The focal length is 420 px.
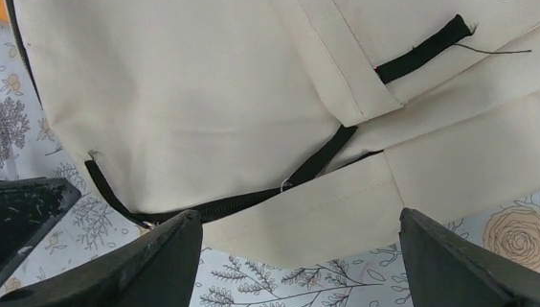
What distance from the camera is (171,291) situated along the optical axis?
0.387ft

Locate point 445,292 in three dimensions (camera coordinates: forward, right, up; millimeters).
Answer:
(99, 44, -34)

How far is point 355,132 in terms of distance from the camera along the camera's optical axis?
22.9 centimetres

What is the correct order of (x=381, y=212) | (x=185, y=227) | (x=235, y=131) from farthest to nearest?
(x=235, y=131) → (x=381, y=212) → (x=185, y=227)

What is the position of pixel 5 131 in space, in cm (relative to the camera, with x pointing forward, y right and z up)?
(37.1, -22.6, 1.8)

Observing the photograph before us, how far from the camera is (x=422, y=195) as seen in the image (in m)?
0.214

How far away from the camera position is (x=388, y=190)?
220mm

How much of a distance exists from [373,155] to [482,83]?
0.067 meters

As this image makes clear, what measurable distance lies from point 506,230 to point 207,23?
0.733ft

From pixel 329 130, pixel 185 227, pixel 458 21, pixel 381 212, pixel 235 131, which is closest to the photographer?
pixel 185 227

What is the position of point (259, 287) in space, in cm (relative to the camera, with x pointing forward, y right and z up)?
(26.6, -0.6, -8.6)

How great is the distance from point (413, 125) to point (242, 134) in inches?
4.08

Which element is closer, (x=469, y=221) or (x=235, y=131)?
(x=469, y=221)

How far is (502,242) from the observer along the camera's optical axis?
0.704 ft

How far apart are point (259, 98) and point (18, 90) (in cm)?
23.2

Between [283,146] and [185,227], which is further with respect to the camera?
[283,146]

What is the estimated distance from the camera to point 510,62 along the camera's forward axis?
20.4 centimetres

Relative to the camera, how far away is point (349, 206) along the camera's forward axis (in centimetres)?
22.4

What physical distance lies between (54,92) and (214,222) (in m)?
0.123

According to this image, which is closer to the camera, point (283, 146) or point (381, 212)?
point (381, 212)

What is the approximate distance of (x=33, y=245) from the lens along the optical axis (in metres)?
0.184

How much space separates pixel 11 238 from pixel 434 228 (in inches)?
6.53

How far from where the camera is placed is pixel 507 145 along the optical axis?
0.659 ft
